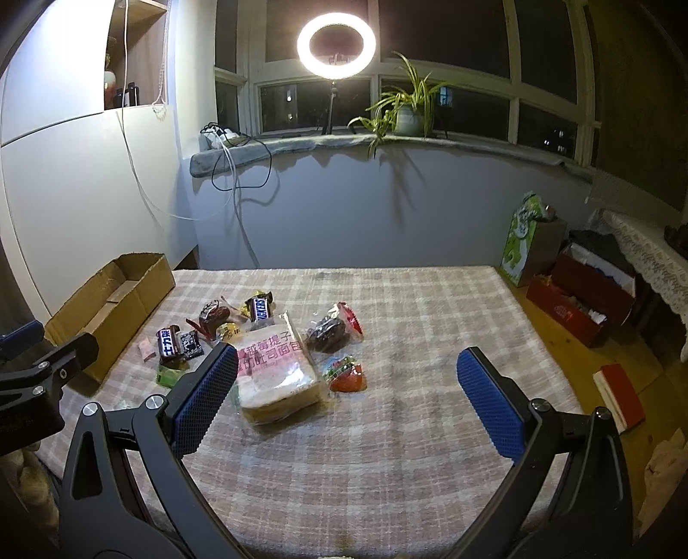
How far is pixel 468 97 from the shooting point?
1156 millimetres

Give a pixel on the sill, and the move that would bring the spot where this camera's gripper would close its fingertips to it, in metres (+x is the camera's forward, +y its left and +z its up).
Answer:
[387, 140], offset (0.576, -0.122, 0.425)

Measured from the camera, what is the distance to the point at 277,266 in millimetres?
911

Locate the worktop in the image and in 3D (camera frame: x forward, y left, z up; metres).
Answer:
[409,344], at (0.312, -0.078, -0.088)

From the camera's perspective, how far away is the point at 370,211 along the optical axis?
0.81 m

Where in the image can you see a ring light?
(336, 45)

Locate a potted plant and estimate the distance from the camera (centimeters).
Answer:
(404,114), 78.0 centimeters

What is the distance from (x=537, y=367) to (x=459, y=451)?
0.16 meters

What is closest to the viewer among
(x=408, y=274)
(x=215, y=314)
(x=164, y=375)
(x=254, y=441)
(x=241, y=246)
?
(x=254, y=441)

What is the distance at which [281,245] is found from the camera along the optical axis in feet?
2.85

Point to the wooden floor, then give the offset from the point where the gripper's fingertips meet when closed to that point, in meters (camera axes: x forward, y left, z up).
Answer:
(555, 336), offset (0.441, -0.601, -0.146)

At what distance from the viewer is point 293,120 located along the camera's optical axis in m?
1.20

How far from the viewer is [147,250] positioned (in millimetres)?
599

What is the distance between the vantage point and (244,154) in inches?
27.95

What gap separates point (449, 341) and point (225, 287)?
359mm

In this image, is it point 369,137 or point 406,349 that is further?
point 369,137

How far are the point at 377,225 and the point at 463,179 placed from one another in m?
0.33

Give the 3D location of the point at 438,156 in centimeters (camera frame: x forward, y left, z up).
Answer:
(73.4, -29.0, 36.2)

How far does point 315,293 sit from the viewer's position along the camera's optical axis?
40.5cm

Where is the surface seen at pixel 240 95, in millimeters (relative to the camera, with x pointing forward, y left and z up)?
(1083, 553, 927)

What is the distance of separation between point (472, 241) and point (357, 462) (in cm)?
86.6

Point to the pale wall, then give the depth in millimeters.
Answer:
[366, 207], 805 millimeters

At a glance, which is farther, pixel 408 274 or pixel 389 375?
pixel 408 274
